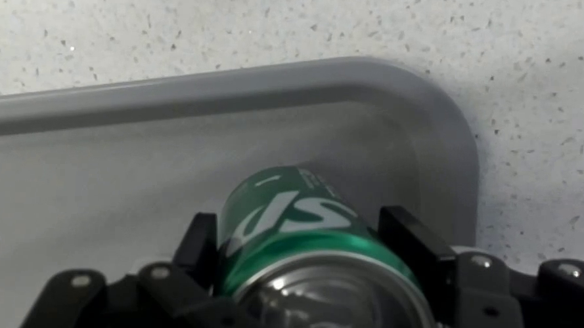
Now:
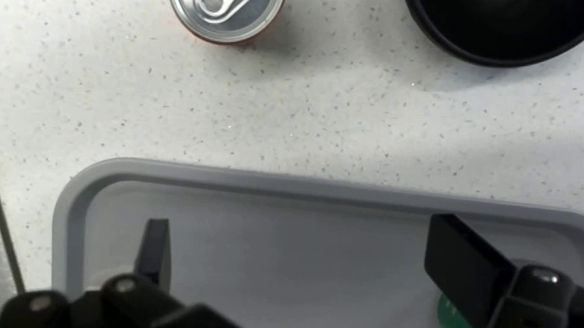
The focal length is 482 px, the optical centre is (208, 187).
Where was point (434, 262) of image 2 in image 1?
on the gripper
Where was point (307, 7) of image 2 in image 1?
out of view
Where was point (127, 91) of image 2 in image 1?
out of view
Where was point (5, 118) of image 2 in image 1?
out of view
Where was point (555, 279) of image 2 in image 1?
on the gripper
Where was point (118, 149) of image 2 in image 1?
out of view
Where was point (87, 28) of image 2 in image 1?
out of view
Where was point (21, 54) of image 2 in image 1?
out of view
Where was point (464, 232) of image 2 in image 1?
on the gripper
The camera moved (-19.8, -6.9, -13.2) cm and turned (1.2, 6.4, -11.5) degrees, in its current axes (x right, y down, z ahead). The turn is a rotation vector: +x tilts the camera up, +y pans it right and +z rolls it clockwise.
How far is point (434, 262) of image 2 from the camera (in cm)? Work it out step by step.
Same point in image 1: it moves with the camera, so can't triangulate
Depth ≈ 15.7 cm
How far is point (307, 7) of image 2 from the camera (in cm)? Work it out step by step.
Same point in image 1: out of view, so can't triangulate
Depth ≈ 31.9 cm
